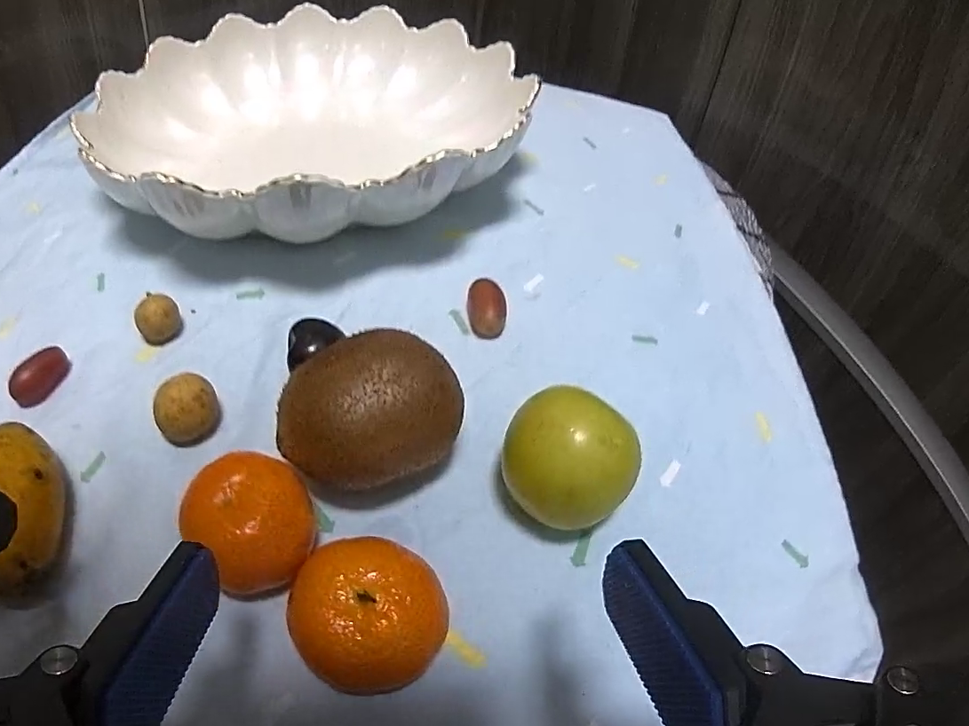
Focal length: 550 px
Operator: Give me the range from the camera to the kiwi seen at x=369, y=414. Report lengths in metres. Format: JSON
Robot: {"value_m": 0.165}
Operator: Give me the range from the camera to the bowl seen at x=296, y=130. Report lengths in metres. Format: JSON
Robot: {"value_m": 0.347}
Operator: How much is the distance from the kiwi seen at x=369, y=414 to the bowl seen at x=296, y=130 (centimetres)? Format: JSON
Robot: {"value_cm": 27.3}
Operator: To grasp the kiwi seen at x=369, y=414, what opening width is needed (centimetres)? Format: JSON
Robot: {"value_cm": 6.2}
